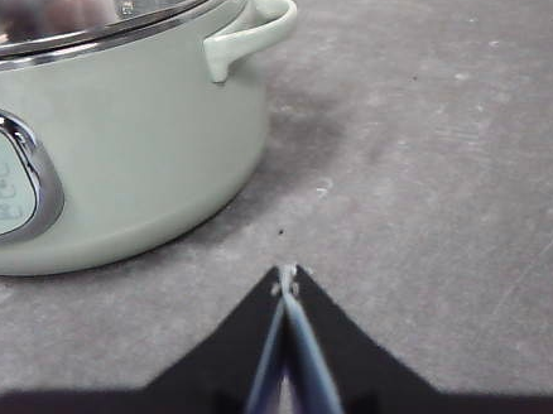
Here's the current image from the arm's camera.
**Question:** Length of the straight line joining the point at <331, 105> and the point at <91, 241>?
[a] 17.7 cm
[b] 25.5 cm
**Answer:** [b]

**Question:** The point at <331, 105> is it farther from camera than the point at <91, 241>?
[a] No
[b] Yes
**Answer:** [b]

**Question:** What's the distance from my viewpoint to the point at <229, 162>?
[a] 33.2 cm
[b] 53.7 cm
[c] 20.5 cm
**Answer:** [a]

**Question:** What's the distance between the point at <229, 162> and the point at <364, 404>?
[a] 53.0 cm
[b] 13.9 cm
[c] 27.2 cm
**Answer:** [c]

